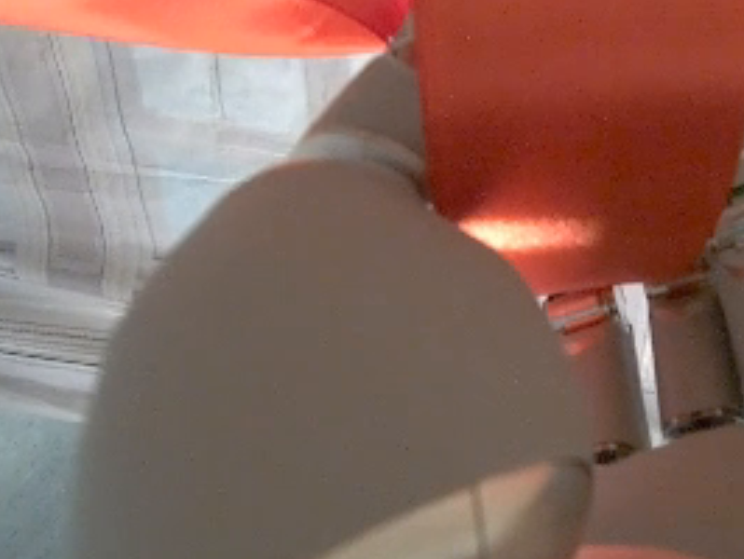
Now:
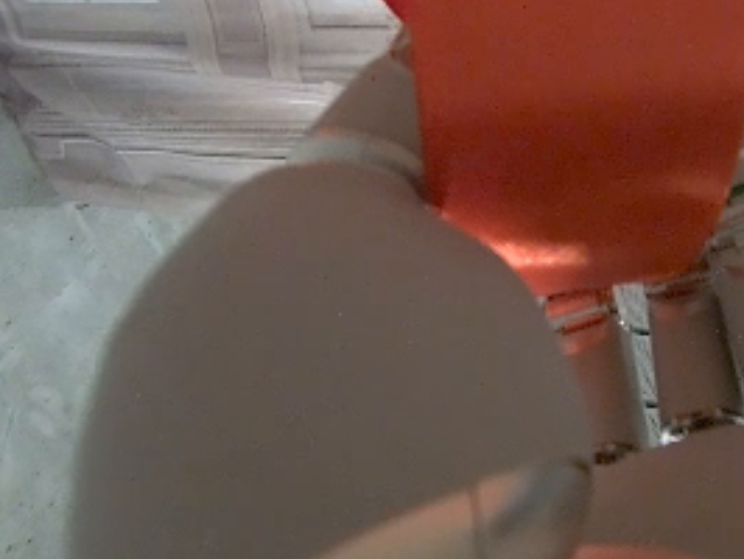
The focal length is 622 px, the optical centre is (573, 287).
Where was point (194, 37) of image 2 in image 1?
[25, 248]
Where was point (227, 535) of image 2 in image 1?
on the gripper
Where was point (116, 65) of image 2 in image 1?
out of view
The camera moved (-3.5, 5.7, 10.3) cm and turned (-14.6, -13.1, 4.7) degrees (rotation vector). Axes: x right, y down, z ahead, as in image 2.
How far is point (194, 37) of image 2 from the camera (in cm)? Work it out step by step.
Same point in image 1: (25, 248)
Lens distortion: small, but non-square pixels can throw off triangulation
Depth ≈ 62.2 cm
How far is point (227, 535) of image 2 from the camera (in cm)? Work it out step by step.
Same point in image 1: it moves with the camera, so can't triangulate
Depth ≈ 4.6 cm
